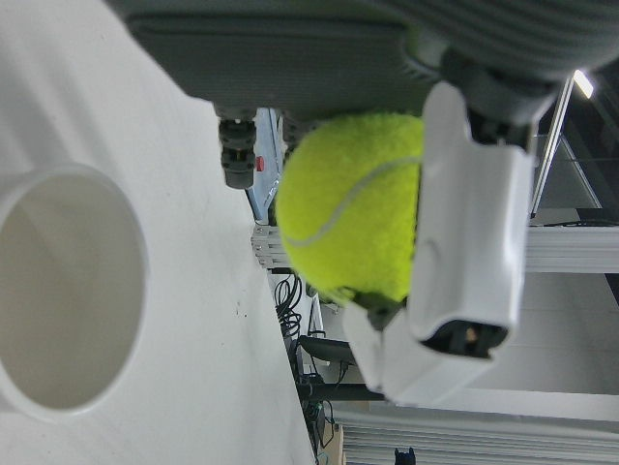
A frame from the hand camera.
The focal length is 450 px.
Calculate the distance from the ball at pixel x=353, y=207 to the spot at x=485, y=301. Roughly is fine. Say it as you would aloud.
Thirty-one millimetres.

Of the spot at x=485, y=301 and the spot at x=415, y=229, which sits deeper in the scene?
The spot at x=415, y=229.

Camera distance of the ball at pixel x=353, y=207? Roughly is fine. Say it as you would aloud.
Eighty-seven millimetres.

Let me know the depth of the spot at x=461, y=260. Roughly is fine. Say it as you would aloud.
Sixty-seven millimetres.

